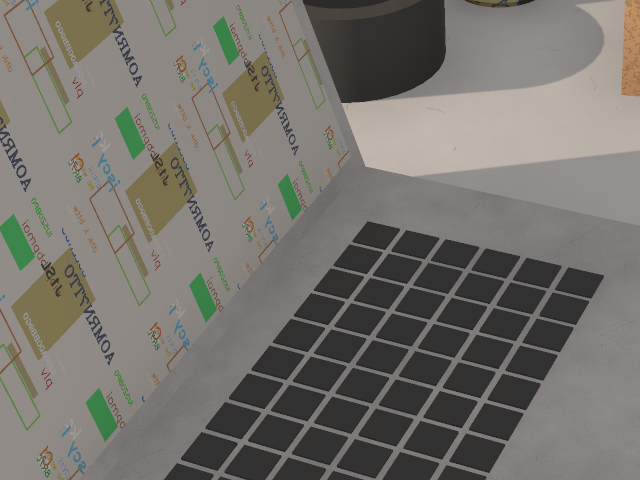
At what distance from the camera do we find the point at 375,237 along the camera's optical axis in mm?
776

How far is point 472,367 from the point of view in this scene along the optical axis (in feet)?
2.29

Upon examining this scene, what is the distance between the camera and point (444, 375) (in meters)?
0.70

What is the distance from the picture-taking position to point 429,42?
0.90 m

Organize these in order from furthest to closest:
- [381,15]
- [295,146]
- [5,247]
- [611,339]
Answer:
[381,15]
[295,146]
[611,339]
[5,247]

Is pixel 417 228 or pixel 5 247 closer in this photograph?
pixel 5 247

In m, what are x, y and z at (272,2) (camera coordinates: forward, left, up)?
(0.769, 0.021, 0.104)

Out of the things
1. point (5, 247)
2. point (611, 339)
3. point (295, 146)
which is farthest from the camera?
point (295, 146)

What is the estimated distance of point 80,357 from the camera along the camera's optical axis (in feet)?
2.14

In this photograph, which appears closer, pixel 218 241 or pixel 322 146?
pixel 218 241

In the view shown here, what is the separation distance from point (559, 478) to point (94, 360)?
0.588 ft

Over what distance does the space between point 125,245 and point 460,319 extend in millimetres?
145

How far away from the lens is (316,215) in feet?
2.59

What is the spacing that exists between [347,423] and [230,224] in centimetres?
10.9

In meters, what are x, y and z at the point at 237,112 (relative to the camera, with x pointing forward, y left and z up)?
(0.743, 0.035, 0.054)

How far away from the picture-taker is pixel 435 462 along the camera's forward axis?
25.82 inches

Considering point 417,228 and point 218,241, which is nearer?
point 218,241

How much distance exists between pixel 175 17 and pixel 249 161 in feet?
0.24

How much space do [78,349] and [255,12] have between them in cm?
18.5

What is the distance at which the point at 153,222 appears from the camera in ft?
2.27

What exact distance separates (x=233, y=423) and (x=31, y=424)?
8.7cm

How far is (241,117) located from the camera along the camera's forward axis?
746mm

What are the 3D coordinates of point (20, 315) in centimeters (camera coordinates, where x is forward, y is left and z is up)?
(62.8, 10.8, -2.7)
